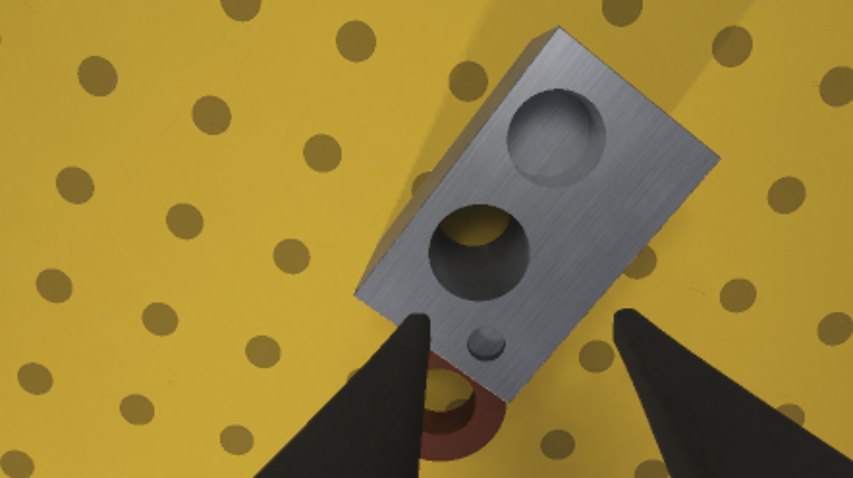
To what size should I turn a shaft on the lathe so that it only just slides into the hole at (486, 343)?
13 millimeters.
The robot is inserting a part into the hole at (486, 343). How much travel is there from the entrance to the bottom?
4 millimeters.
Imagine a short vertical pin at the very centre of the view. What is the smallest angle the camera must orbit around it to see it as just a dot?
15°.
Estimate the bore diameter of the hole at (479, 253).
33 millimeters.
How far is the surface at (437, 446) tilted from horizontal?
0°.
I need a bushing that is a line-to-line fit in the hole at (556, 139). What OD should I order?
31 millimeters.
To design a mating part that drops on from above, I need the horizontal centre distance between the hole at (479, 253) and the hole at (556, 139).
44 millimeters.
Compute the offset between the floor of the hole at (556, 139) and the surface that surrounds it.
23 millimeters.
